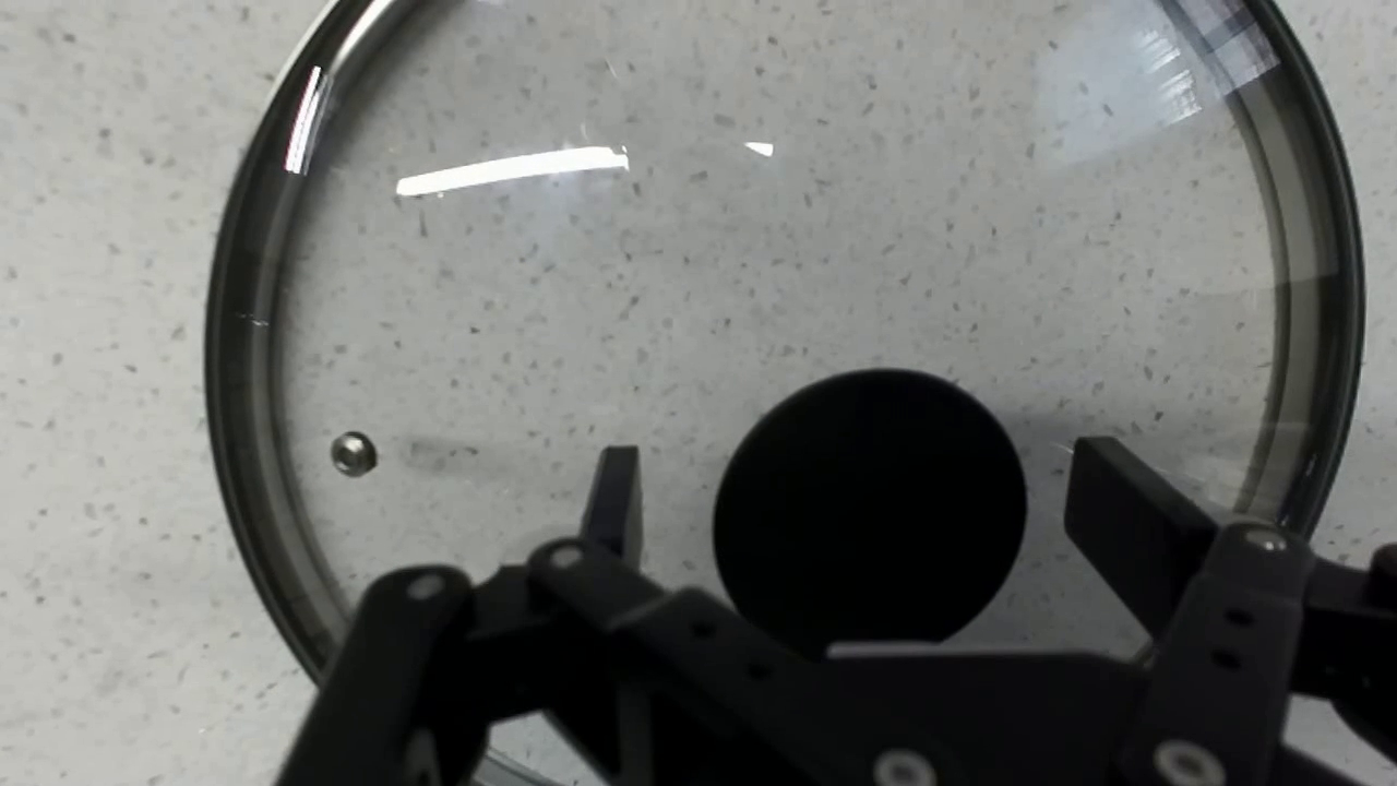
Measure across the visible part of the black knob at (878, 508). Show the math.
Physical span ≈ 5.7 cm
Endpoints: (713, 531), (1026, 488)
Apparent span = sqrt((1026 - 713)^2 + (531 - 488)^2) = 316 px
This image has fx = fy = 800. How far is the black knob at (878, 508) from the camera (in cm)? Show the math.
Distance = focal length * physical span / apparent span = 800 * 5.7 / 316 = 14.4 cm
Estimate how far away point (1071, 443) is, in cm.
21.6
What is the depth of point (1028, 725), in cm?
8.2
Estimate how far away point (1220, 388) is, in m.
0.21
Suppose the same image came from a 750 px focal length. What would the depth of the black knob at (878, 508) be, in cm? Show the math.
Distance = focal length * physical span / apparent span = 750 * 5.7 / 316 = 13.5 cm
